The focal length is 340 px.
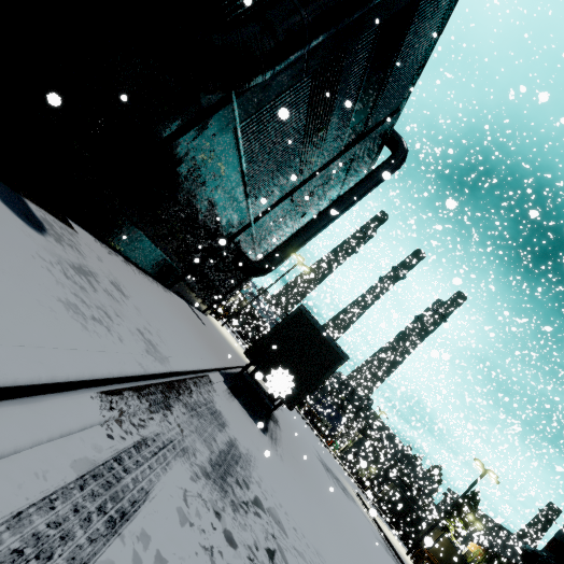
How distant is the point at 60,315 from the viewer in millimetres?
3866

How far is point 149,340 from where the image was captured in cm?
643

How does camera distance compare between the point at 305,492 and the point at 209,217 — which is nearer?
the point at 305,492

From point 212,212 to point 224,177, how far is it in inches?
72.1

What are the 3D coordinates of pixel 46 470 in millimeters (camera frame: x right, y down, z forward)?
(-1734, 1392, 2493)

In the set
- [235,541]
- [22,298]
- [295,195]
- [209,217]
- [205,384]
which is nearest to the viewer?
[22,298]

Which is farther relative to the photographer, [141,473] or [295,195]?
[295,195]

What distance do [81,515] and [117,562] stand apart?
1.41ft

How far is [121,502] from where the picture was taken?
294 centimetres

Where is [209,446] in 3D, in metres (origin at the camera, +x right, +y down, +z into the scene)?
(-1.29, 2.90, 6.01)

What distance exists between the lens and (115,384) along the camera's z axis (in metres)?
4.28

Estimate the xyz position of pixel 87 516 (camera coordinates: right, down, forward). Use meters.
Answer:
(-1.45, 1.75, 2.53)

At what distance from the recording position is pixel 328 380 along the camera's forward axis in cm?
6606

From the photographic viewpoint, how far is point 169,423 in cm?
515

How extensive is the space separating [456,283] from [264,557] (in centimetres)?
546

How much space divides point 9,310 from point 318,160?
15.2 m

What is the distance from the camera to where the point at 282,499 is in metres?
7.71

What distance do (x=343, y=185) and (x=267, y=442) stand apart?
1712cm

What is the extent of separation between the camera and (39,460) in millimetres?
2496

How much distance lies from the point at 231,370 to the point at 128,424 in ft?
40.7

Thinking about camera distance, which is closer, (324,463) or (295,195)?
(295,195)

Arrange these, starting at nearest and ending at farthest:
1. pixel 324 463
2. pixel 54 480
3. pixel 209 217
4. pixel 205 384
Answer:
1. pixel 54 480
2. pixel 205 384
3. pixel 209 217
4. pixel 324 463

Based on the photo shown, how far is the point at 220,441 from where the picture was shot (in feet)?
22.2
